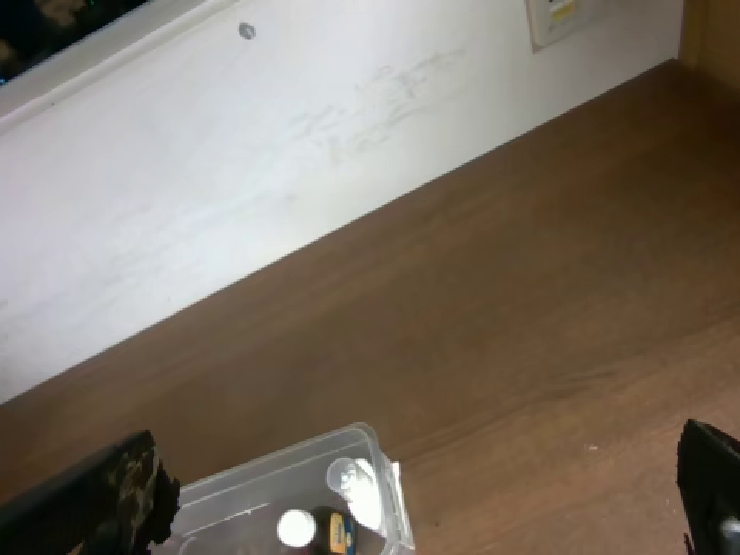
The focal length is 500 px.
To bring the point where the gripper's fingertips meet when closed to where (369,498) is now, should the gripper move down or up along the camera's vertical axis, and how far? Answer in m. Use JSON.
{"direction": "down", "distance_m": 0.162}

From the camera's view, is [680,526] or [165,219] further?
[165,219]

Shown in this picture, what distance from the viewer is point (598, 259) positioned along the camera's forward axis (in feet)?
2.015

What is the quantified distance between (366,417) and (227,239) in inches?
13.98

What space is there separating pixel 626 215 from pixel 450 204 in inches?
9.84

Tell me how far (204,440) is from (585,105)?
0.760 metres

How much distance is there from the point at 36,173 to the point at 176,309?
0.298 metres

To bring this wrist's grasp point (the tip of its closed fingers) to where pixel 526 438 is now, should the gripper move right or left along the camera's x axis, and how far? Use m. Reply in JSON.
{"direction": "right", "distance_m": 0.163}

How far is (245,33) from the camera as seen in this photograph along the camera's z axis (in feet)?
1.909

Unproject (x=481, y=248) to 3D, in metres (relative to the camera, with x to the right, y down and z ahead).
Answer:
(0.158, -0.040, 0.694)

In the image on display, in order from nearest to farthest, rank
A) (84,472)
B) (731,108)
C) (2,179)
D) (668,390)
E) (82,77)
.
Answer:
(84,472), (668,390), (82,77), (2,179), (731,108)

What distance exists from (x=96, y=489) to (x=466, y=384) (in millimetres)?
546

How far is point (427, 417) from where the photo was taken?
0.583 m

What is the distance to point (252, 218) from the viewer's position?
2.513ft

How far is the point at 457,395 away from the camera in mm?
585

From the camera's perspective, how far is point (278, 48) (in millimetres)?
604

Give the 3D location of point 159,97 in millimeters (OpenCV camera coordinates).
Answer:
(-250, -215, 608)

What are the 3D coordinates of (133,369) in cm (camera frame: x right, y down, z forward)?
(-37.7, 14.7, 82.0)

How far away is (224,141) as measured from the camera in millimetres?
668

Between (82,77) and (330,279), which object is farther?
(330,279)

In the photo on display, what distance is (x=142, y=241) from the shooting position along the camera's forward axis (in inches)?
29.22

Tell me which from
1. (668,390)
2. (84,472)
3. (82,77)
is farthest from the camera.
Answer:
(82,77)

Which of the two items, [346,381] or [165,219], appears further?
[165,219]

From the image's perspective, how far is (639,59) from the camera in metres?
0.753

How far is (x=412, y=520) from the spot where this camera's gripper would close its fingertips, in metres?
0.485

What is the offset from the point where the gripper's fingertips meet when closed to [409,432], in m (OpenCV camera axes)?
(0.042, 0.146, 0.487)

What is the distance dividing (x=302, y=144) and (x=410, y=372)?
345 mm
